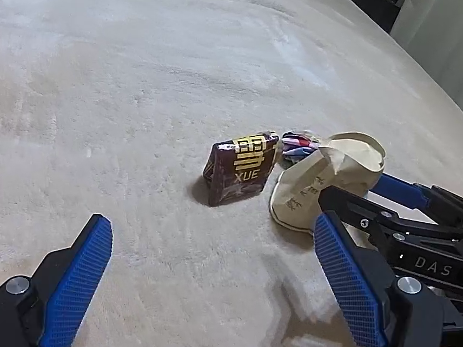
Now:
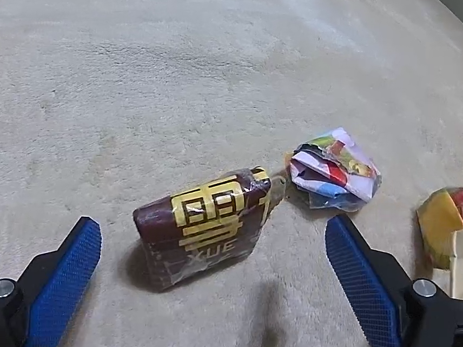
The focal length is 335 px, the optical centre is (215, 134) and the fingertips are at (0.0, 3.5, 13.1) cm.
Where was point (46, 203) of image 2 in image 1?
[142, 152]
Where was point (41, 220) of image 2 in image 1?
[140, 161]
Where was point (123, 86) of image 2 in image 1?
[183, 94]
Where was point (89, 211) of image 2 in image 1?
[168, 159]
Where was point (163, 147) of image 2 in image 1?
[209, 132]
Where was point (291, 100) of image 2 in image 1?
[281, 116]
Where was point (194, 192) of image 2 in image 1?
[243, 138]
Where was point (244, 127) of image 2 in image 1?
[253, 127]
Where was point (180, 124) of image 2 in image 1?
[217, 120]
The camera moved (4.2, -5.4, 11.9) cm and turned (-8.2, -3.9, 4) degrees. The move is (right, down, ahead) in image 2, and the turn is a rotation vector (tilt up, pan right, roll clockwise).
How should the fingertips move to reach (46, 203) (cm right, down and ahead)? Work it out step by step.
Match in image 1: (142, 152)
Lens distortion: too large to triangulate
Depth by eye ~ 14.5 cm
Right of the camera ~ -8.2 cm
Down from the camera ~ 3.3 cm
Offset = (right, down, depth) - fingertips = (-8.2, 3.3, 14.5) - (0.0, 3.5, 13.1) = (-8.2, -0.2, 1.4) cm
Between the fingers? no
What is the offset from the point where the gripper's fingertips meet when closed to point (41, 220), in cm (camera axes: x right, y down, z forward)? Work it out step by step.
Match in image 1: (140, 161)
Lens distortion: too large to triangulate
Depth by eye ~ 14.0 cm
Right of the camera ~ -8.3 cm
Down from the camera ~ 4.1 cm
Offset = (right, down, depth) - fingertips = (-8.3, 4.1, 14.0) - (0.0, 3.5, 13.1) = (-8.3, 0.6, 0.9) cm
Between the fingers? no
